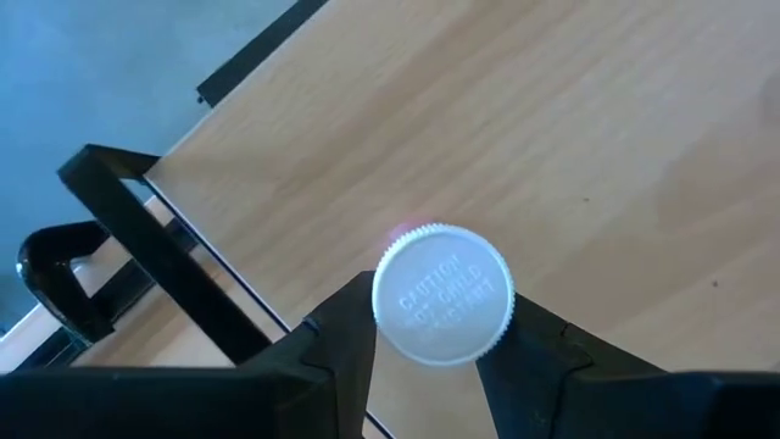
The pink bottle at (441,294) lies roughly 1.4 inches from the fingertips.
